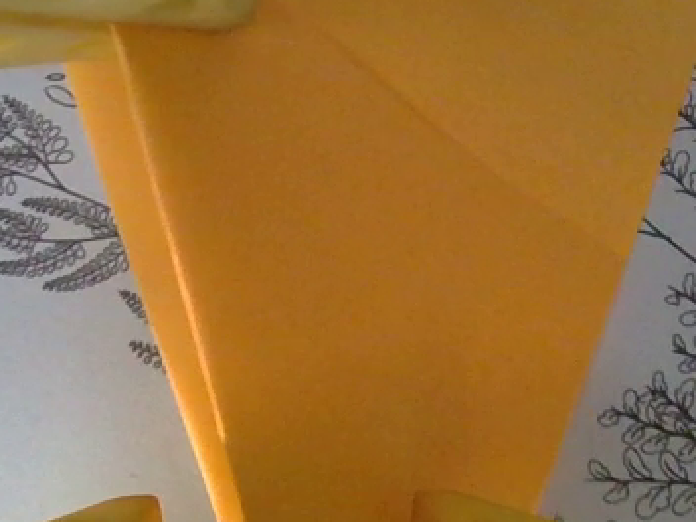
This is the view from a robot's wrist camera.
Depth to the spot at (x=639, y=56), please. about 12.0 cm
Let me know the depth of the spot at (x=485, y=386). about 10.7 cm
From where this photo was taken, how far away is the folded paper at (x=432, y=260)? about 10.2 cm
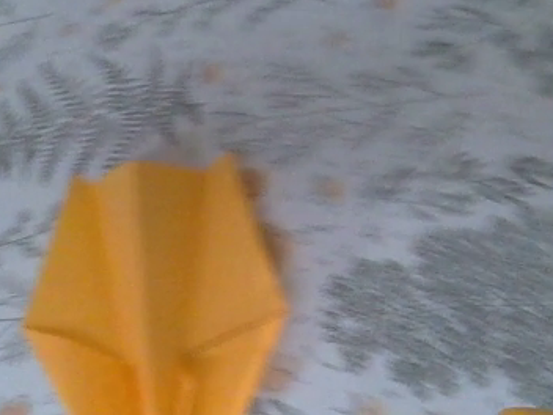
Depth to the spot at (x=143, y=197), please. about 28.8 cm
Let me know the depth of the paper plane at (x=159, y=305). about 28.9 cm
From where this photo was taken, how far away is the spot at (x=73, y=334)? about 29.3 cm
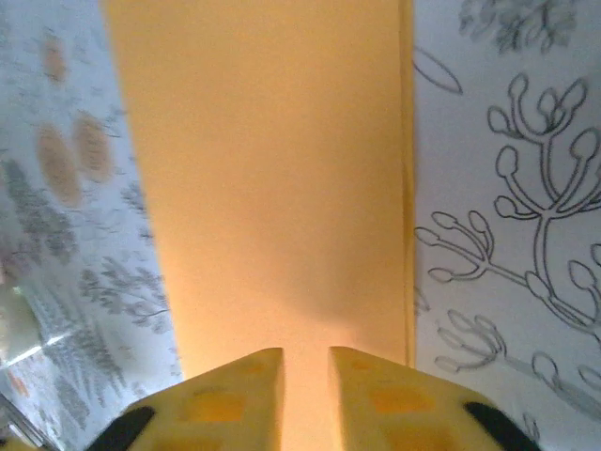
Depth to the paper at (x=272, y=168), please. about 9.8 cm
Let me know the depth of the spot at (x=431, y=69). about 6.8 cm
From where this photo was taken, how far away is the spot at (x=435, y=54)? about 6.7 cm
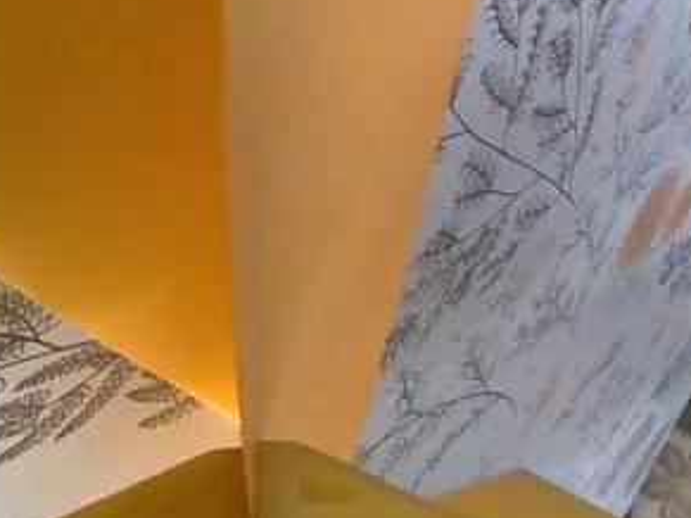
Depth to the spot at (x=383, y=402), please. about 20.7 cm
Let me know the depth of the spot at (x=673, y=362). about 51.4 cm
From where this photo was taken, how far away is the spot at (x=309, y=281)? about 10.9 cm
